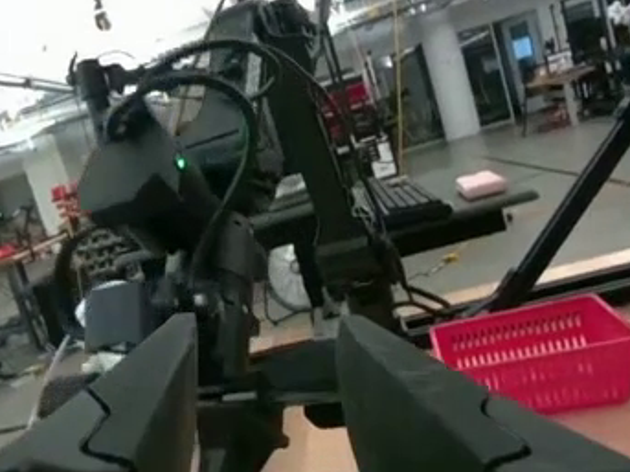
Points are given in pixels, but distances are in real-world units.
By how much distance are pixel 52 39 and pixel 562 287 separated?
414.7cm

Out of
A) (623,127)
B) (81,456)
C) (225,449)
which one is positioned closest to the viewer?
(81,456)

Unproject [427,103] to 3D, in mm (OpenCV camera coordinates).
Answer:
(795, -972, 4564)

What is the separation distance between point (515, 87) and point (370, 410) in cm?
495.4

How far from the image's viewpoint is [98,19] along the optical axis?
3989 mm

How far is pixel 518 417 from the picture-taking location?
0.07 metres

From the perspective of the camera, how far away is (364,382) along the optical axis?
0.09 metres

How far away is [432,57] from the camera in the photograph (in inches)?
179.61

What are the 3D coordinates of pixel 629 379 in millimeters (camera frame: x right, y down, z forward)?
(261, 121, 551)

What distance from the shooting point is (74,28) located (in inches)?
157.02

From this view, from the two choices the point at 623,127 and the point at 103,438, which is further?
the point at 623,127

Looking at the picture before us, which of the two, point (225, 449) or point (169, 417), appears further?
point (225, 449)

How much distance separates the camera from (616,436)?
51.2 centimetres

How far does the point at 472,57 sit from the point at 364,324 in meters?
4.84

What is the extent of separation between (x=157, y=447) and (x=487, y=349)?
605mm

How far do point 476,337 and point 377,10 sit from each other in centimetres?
416.9

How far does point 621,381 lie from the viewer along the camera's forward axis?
55.1cm

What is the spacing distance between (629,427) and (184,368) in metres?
0.53

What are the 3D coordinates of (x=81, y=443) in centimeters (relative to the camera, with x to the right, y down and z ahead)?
(-2.4, 2.1, 5.8)

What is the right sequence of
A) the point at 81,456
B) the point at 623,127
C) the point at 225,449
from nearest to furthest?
the point at 81,456
the point at 225,449
the point at 623,127

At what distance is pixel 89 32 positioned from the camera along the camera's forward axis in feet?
13.13

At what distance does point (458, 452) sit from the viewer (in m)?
0.07
